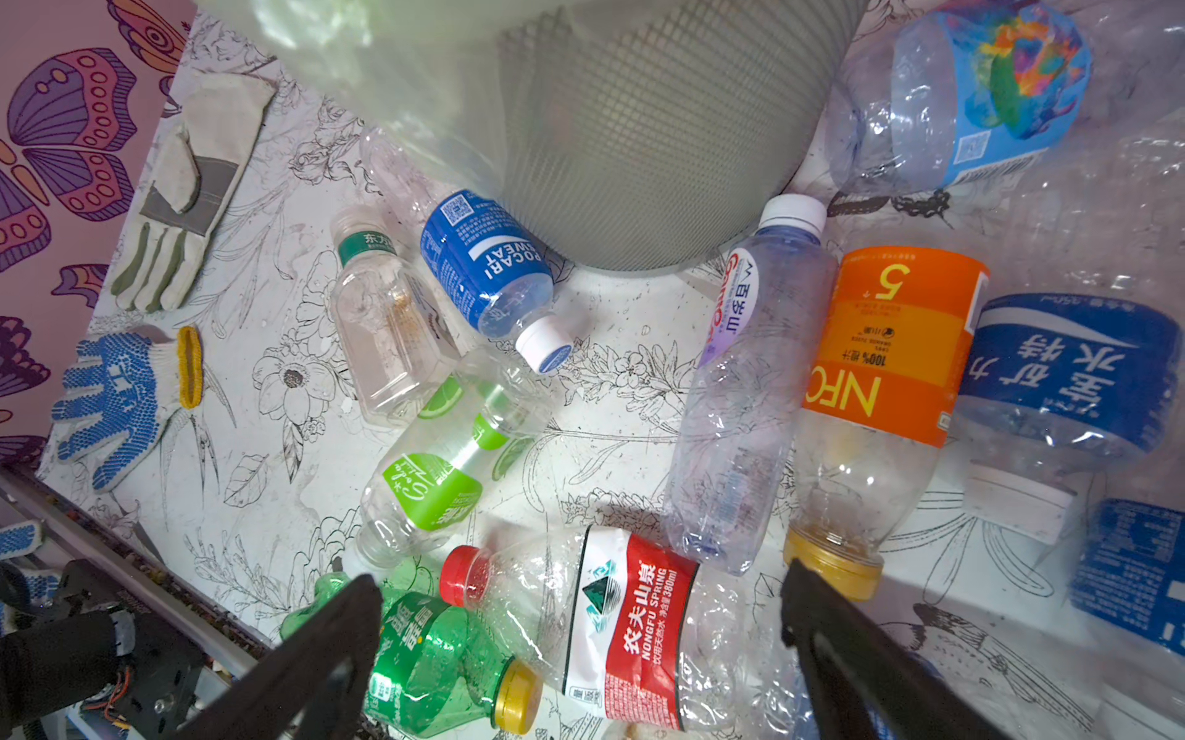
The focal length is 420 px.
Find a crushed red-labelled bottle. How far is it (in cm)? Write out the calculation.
Pixel: (611, 612)
Endpoints: (442, 597), (742, 643)
Size in the image = sqrt((742 - 442)^2 + (643 - 597)^2) = 304 px
Actual size: about 16.9 cm
Depth = focal length * actual size / size in the image = 420 * 16.9 / 304 = 23.3 cm
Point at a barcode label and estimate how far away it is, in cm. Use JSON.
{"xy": [1010, 165], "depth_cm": 20.5}
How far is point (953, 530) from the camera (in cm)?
21.3
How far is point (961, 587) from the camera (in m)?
0.209
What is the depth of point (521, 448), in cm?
26.9
